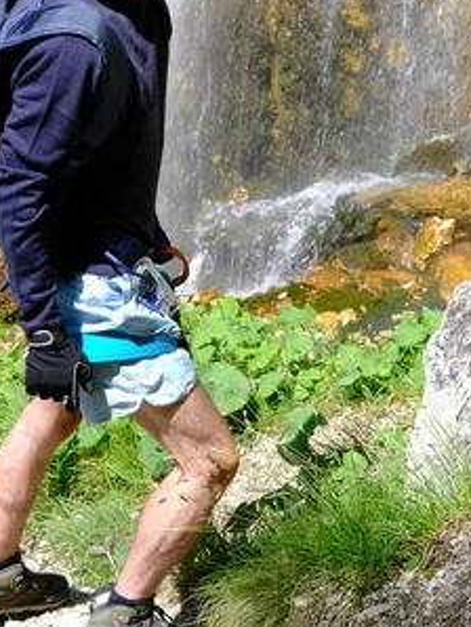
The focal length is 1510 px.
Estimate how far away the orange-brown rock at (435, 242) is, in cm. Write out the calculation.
Edge pixels: (412, 261), (455, 219)
Real span ≈ 33.5 cm
Span in the image = √((455 − 412)² + (261 − 219)²) = 60 px
Depth = focal length × real span ÷ span in the image = 1510 × 33.5 ÷ 60 = 843.1 cm
